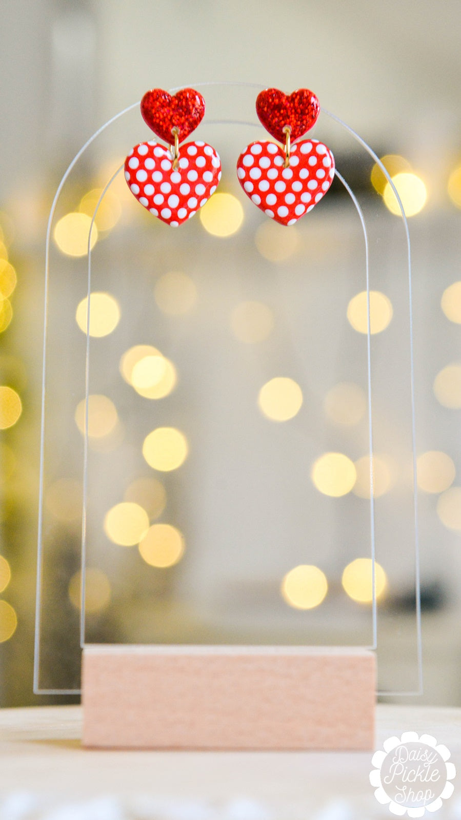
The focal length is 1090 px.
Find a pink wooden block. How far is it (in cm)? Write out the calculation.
Location: (229, 696)
Edges: (82, 696), (375, 699)
Size in pixels = √((375 - 82)² + (699 - 696)²) = 293 px
True size ≈ 7.2 cm
Distance from the camera = focal length · true size / size in pixels = 1090 · 7.2 / 293 = 26.8 cm
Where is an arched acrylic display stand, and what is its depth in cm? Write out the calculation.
Location: (231, 467)
Edges: (226, 748), (241, 88)
Size in pixels = √((241 - 226)² + (748 - 88)²) = 660 px
True size ≈ 21.3 cm
Distance from the camera = focal length · true size / size in pixels = 1090 · 21.3 / 660 = 35.2 cm
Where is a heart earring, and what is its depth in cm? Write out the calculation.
Location: (169, 164)
Edges: (167, 92), (174, 226)
Size in pixels = √((174 - 167)² + (226 - 92)²) = 134 px
True size ≈ 3.8 cm
Distance from the camera = focal length · true size / size in pixels = 1090 · 3.8 / 134 = 30.9 cm
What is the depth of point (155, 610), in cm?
34.9
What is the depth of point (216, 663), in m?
0.269
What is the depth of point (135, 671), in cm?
27.0
